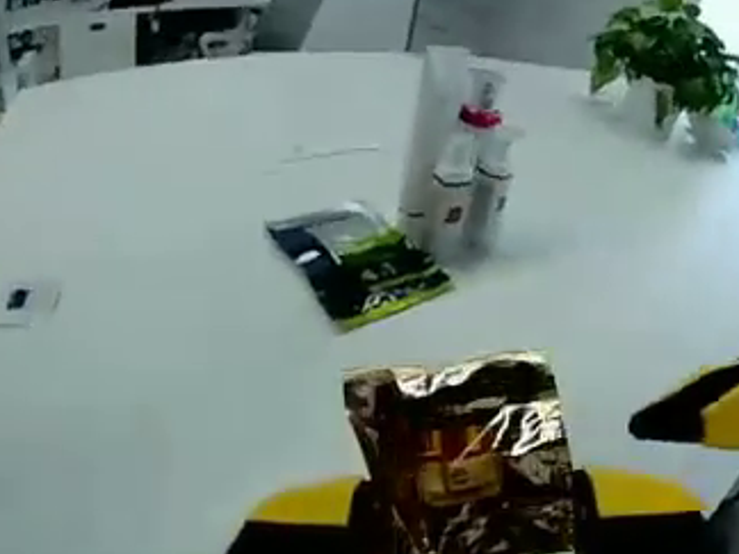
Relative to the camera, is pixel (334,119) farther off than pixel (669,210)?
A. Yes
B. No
A. Yes

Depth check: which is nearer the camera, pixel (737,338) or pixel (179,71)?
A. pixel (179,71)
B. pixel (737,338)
B. pixel (737,338)

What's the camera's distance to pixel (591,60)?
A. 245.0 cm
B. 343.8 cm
A. 245.0 cm

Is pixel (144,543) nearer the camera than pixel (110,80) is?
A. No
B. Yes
B. Yes

